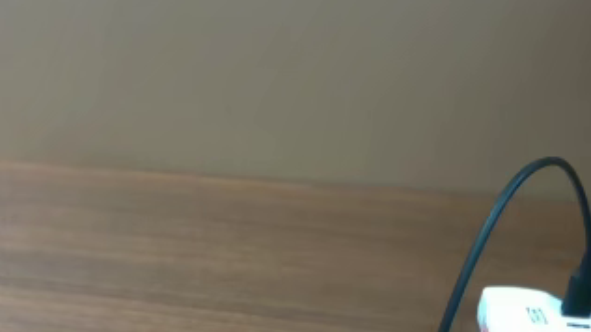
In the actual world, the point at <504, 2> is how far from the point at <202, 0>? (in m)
About 0.277 meters
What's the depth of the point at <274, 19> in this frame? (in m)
About 0.583 meters
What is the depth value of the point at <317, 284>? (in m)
About 0.466 meters
